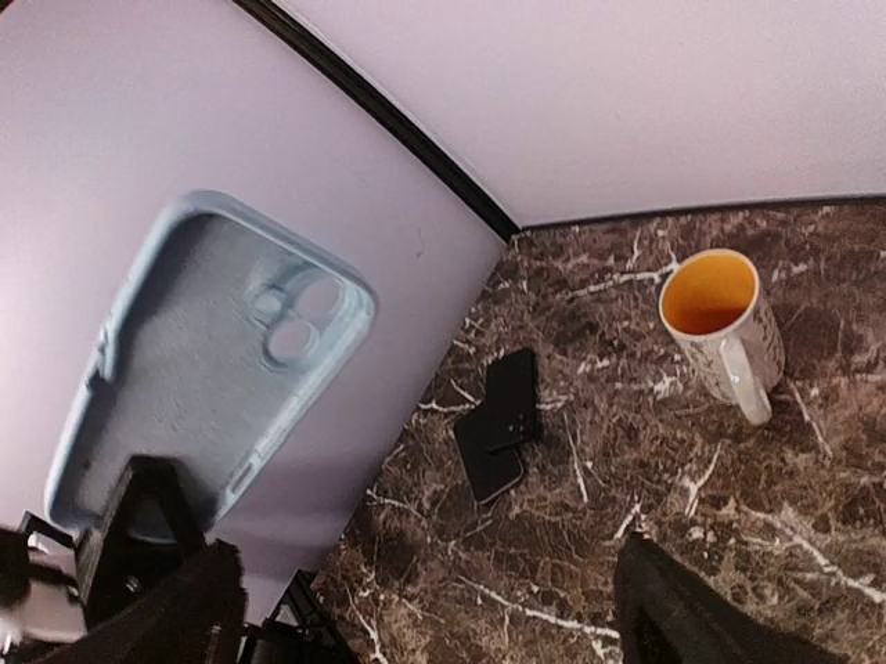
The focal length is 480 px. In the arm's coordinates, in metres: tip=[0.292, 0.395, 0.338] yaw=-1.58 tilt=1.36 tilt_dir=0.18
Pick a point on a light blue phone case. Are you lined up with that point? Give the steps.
Light blue phone case: at (183, 404)
Spot straight below the gripper: (729, 642)
Error right in the picture: about -0.071 m
Error up in the picture: about 0.056 m
Picture right, in the arm's axes = (cos(yaw), sin(yaw)) = (cos(-1.58), sin(-1.58)) = (-0.009, -1.000)
Picture up, in the arm's axes = (-sin(yaw), cos(yaw)) = (1.000, -0.009)
Move = error right * picture right + error up * picture up = -0.071 * (-0.009, -1.000) + 0.056 * (1.000, -0.009) = (0.057, 0.070) m
Target = tip + move = (0.292, 0.395) + (0.057, 0.070) = (0.349, 0.465) m
Length of the move = sqrt(0.057^2 + 0.070^2) = 0.090 m
Lined up (within 0.02 m)? 0.090 >= 0.02, so no
